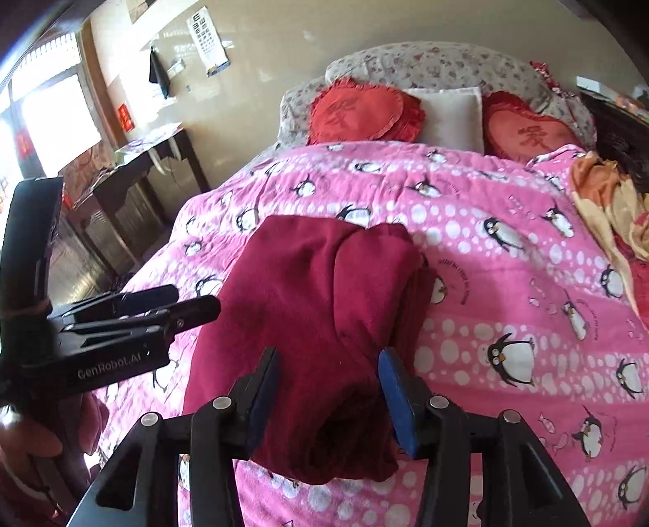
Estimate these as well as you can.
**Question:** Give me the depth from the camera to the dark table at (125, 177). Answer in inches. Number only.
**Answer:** 44.2

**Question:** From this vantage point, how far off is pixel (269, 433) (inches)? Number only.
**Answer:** 4.5

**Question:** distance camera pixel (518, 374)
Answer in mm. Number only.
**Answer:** 157

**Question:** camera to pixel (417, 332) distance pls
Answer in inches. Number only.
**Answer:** 7.7

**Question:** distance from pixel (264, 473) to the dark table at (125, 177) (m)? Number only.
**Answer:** 1.658

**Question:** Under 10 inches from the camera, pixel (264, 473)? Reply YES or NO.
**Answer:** YES

